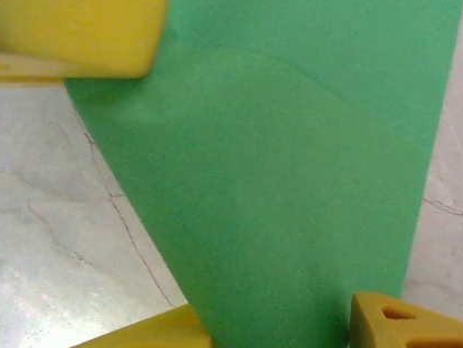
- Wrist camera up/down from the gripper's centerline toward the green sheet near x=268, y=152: up
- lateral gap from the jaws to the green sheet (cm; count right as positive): -0.5
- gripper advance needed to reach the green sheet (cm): 2.1
